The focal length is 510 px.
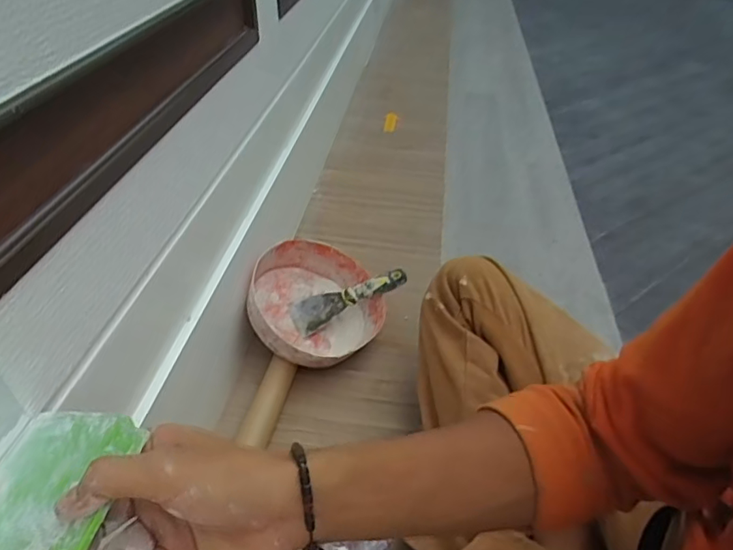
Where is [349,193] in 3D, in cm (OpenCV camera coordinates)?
(-3.9, -19.2, 121.7)

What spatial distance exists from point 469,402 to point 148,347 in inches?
18.58

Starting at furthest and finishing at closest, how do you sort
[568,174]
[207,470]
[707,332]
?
1. [568,174]
2. [707,332]
3. [207,470]

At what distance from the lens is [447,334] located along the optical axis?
0.636 m

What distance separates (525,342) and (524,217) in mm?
624

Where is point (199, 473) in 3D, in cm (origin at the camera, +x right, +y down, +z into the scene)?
(-8.4, 10.0, 25.9)

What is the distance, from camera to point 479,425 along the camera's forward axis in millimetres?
349

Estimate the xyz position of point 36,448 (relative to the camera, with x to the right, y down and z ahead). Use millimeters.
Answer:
(-212, 111, 331)

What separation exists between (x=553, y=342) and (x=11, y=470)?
0.530 meters

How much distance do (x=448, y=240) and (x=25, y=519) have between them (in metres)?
0.885

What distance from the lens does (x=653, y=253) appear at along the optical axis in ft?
3.513

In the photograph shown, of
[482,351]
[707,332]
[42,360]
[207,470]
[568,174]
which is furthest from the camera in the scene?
[568,174]

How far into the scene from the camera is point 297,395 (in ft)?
2.492

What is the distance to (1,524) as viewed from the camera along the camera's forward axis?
0.287 metres

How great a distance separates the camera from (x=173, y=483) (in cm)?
25.4

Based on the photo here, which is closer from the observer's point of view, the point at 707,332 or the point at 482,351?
the point at 707,332

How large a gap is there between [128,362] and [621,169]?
1.221m

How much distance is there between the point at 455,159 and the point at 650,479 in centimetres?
103.9

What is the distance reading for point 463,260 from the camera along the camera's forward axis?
671mm

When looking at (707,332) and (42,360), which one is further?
(42,360)

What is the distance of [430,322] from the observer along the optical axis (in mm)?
666

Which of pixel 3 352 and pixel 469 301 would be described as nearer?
pixel 3 352

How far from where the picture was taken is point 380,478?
30.0cm
